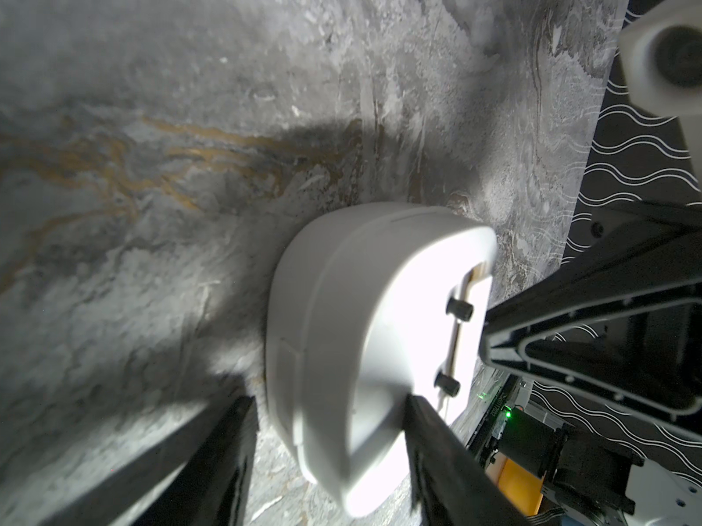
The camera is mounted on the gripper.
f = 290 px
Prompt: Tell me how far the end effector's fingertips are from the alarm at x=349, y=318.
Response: 4.4 cm

